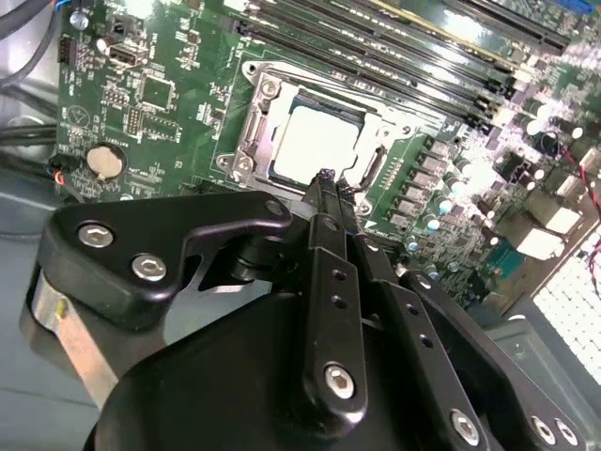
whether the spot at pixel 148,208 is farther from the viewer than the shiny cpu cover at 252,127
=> No.
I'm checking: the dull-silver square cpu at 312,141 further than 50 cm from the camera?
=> No.
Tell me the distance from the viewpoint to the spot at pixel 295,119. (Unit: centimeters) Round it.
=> 20 cm.
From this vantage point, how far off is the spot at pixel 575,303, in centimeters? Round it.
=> 21 cm.
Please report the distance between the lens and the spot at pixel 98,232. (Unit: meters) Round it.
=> 0.07 m.
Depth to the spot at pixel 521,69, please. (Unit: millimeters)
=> 180 mm.
